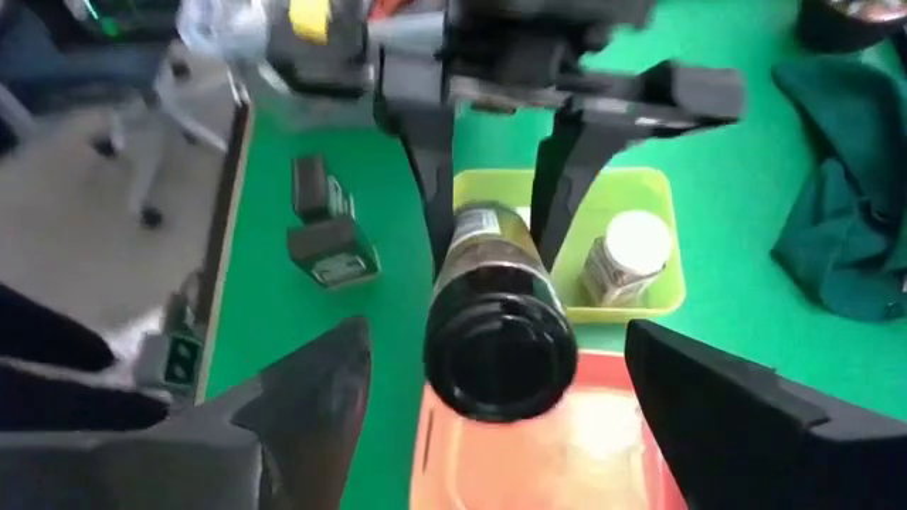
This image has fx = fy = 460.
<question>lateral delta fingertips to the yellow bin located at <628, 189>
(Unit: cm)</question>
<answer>14.6 cm right</answer>
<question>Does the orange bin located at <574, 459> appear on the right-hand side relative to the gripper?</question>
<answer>yes</answer>
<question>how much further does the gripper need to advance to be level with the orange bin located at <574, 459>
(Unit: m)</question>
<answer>about 0.198 m</answer>
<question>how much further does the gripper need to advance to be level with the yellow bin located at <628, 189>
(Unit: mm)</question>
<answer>about 319 mm</answer>
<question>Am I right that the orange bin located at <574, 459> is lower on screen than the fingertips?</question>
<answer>yes</answer>
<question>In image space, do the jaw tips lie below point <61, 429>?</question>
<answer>no</answer>
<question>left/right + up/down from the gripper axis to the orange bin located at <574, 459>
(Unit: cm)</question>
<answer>8.6 cm right; 23.2 cm down</answer>
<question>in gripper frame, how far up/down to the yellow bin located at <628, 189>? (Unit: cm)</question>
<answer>3.3 cm down</answer>
